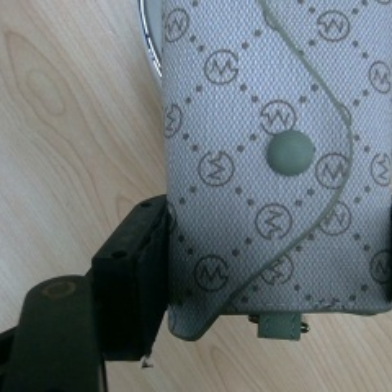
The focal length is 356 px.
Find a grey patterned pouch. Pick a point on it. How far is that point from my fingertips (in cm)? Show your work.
Where the fingertips would meet: at (275, 223), depth ≈ 11.2 cm
Grey patterned pouch: at (280, 164), depth ≈ 7.2 cm
Ahead = object depth − fingertip depth = 7.2 − 11.2 = -4.0 cm
Right of the fingertips ≈ -0.2 cm
Down from the fingertips ≈ -1.5 cm
Distance = √(ahead² + right² + down²) = √((-4.0)² + (-0.2)² + (-1.5)²) = 4.3 cm
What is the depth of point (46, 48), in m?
0.179
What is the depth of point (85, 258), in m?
0.203
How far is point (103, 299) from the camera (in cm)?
6.5
